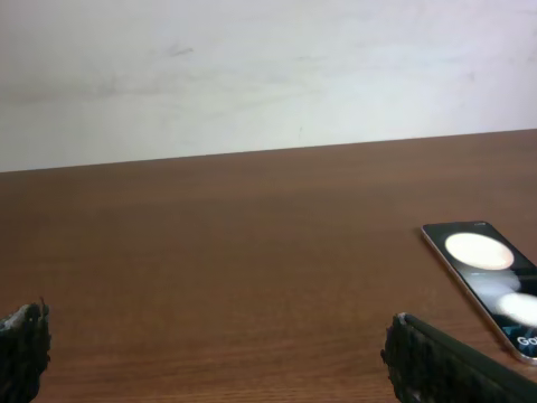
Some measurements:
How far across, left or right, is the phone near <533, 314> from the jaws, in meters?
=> 0.25 m to the right.
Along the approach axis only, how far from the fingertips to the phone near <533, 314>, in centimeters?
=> Approx. 15 cm.
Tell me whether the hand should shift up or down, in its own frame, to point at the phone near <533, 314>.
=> Down.
